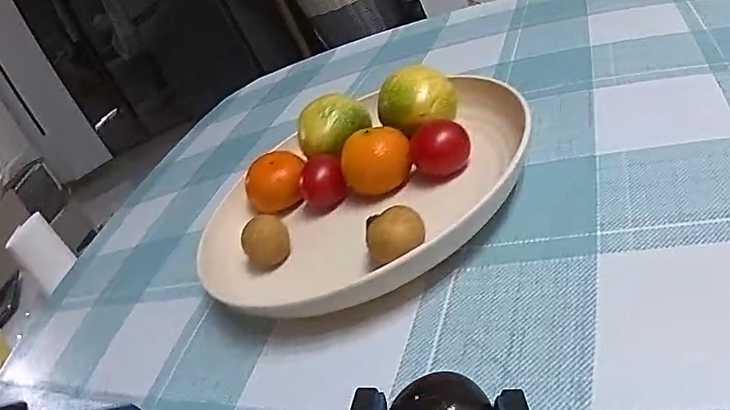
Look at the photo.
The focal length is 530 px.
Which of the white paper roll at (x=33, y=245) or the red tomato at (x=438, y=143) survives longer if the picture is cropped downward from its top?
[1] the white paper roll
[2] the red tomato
1
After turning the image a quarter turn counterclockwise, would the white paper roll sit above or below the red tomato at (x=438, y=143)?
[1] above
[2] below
2
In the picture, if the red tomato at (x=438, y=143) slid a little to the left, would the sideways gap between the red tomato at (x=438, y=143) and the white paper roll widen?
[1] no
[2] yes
1
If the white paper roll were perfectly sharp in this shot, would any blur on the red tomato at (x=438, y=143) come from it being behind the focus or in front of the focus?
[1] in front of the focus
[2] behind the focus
1
